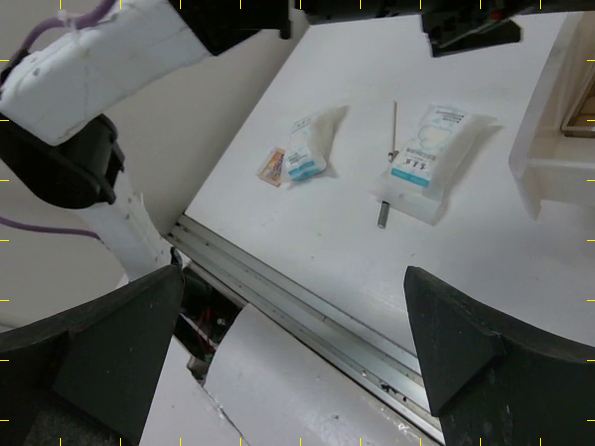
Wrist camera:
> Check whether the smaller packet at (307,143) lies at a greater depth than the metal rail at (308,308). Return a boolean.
True
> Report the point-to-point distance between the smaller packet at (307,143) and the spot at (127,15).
16.7 inches
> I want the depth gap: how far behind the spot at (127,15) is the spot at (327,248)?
13.1 inches
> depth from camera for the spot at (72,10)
27.1 inches
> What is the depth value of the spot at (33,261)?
30.1 inches
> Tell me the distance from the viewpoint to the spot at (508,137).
19.8 inches
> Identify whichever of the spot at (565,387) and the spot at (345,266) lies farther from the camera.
The spot at (345,266)
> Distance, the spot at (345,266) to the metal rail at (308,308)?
3.2 inches
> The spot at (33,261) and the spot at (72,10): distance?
18.5 inches
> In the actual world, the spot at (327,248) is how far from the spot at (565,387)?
21.3 inches
